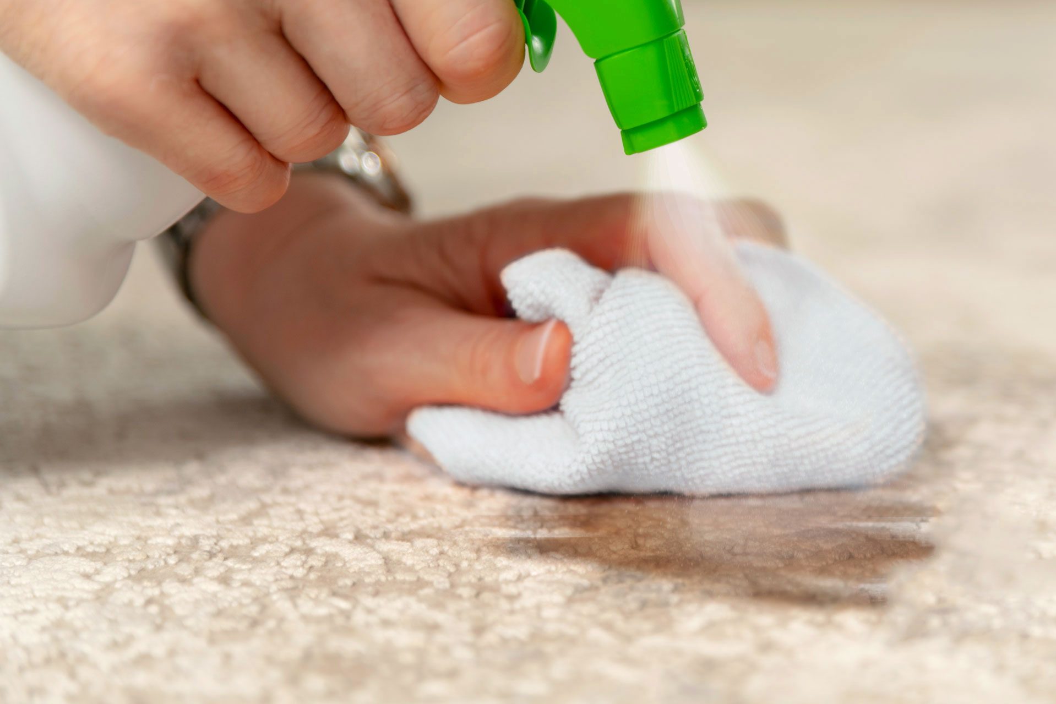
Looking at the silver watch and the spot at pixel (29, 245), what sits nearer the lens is the spot at pixel (29, 245).
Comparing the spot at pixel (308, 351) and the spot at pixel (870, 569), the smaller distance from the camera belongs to the spot at pixel (870, 569).
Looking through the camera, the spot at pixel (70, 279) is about 398 mm away.
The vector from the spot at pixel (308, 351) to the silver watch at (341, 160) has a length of 82 mm.
